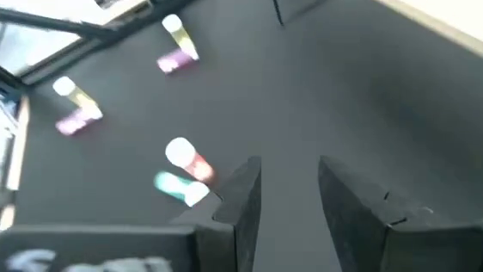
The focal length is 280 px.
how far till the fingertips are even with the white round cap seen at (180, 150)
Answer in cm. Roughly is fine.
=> 17 cm.
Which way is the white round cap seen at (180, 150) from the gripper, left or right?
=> Left.
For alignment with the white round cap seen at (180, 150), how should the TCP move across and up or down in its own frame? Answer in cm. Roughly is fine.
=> Left by 10 cm, down by 8 cm.
